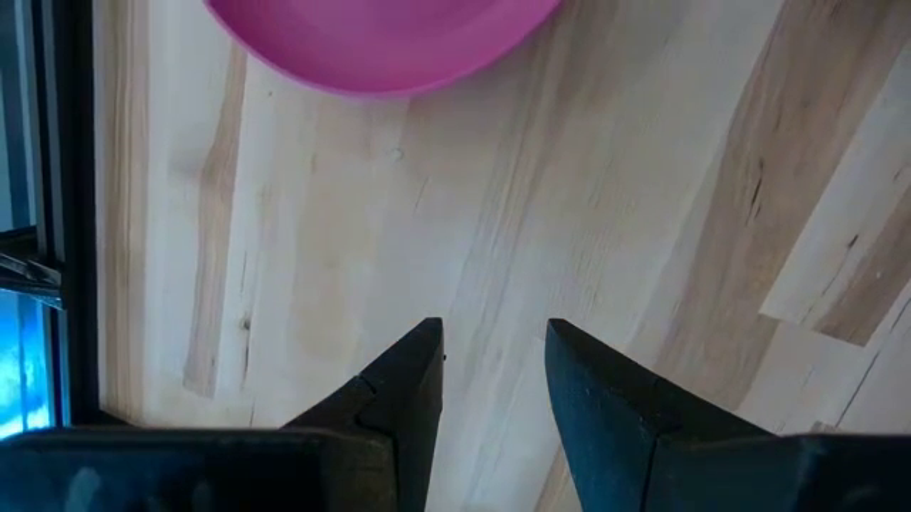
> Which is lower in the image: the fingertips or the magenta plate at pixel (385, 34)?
the fingertips
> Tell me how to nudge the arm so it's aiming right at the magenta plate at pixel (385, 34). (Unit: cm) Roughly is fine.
4 centimeters to the left; 8 centimeters up
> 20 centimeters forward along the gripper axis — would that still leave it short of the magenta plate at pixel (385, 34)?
no
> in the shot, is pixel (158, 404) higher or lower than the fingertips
lower
